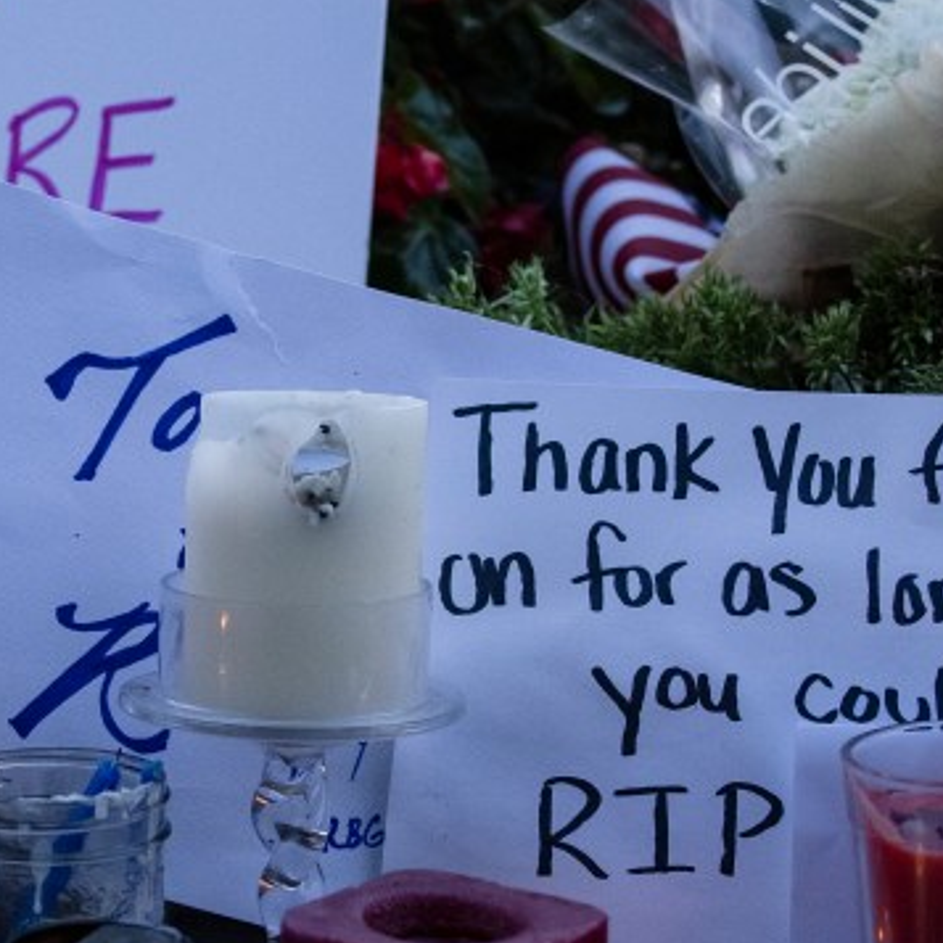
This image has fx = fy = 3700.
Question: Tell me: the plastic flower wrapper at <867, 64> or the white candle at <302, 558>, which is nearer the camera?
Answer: the white candle

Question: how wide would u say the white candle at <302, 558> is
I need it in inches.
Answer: 2.7in

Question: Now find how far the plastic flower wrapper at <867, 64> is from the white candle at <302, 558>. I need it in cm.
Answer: 36.9cm

